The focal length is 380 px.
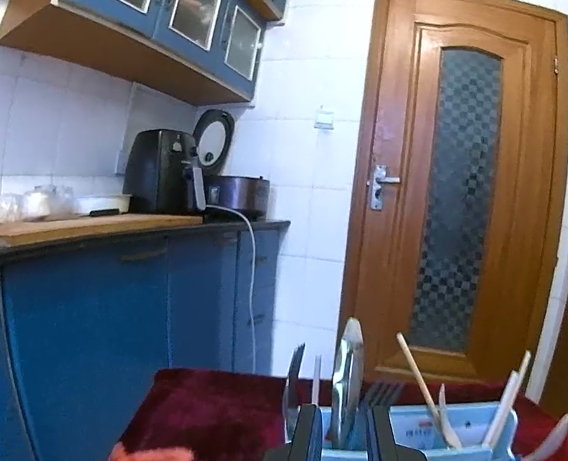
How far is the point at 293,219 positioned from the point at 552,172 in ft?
3.606

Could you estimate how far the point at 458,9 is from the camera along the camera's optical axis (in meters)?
1.347

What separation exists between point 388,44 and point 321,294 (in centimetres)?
112.0

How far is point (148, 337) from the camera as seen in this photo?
843mm

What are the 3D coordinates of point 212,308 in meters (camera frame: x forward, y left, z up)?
(1.135, 0.220, -0.230)

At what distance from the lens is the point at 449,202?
4.583 ft

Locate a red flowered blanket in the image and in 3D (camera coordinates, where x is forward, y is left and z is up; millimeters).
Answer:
[207, 438], at (372, 92, -223)

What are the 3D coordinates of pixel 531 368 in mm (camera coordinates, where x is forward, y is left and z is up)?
(1273, -1030, -541)

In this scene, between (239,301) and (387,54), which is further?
(387,54)

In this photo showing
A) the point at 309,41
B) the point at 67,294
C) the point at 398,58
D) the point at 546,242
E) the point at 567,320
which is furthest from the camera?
the point at 309,41

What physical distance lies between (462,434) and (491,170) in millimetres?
1330

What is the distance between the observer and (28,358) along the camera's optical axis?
518 millimetres

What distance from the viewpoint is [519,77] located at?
1279 millimetres

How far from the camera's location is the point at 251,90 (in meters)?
1.628

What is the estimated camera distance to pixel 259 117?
5.475 ft

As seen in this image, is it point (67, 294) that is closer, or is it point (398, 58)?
point (67, 294)

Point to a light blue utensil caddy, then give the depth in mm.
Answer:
[464,438], 263 mm

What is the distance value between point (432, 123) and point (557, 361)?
3.432ft

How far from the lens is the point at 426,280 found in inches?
56.38

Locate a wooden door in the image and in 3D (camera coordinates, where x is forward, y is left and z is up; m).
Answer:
[464, 191], at (1.378, -0.692, 0.179)
